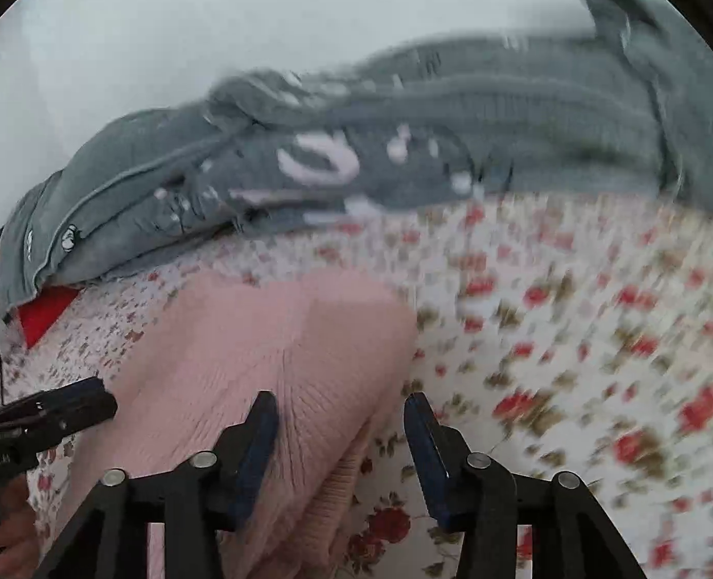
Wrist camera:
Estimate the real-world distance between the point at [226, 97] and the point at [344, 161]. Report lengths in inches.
8.8 in

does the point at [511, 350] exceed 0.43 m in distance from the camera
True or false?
False

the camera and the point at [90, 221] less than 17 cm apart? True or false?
False

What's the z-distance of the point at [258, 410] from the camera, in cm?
9.9 cm

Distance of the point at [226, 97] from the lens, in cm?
37.4 cm

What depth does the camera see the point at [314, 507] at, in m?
0.099 m

